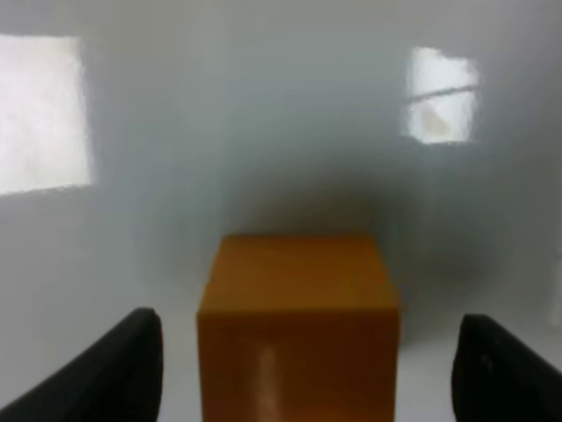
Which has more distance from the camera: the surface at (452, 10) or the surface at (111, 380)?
The surface at (452, 10).
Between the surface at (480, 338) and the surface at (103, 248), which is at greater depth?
The surface at (103, 248).
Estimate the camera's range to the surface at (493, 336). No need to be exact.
11 centimetres.
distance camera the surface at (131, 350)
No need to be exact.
10 centimetres.
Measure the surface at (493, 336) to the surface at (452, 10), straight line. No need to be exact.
7 centimetres.
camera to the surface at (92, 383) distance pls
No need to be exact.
9 centimetres.
